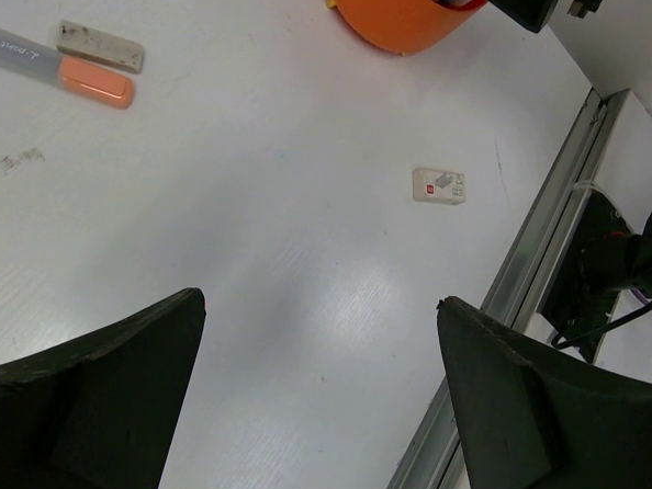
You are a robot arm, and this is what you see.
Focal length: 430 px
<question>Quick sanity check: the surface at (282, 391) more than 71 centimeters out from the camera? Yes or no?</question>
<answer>no</answer>
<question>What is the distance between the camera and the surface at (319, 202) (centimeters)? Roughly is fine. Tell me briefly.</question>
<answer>The depth of the surface at (319, 202) is 38 centimeters.</answer>
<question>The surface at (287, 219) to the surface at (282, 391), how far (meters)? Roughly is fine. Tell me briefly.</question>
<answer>The 3D distance between the surface at (287, 219) and the surface at (282, 391) comes to 0.14 meters.</answer>
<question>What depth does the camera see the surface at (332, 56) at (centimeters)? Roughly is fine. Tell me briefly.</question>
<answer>Relative to the camera, the surface at (332, 56) sits at a depth of 41 centimeters.</answer>
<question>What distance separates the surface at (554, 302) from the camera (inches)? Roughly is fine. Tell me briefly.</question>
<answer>The surface at (554, 302) lies at roughly 19 inches from the camera.</answer>
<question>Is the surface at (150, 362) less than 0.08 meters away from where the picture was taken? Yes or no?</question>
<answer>no</answer>
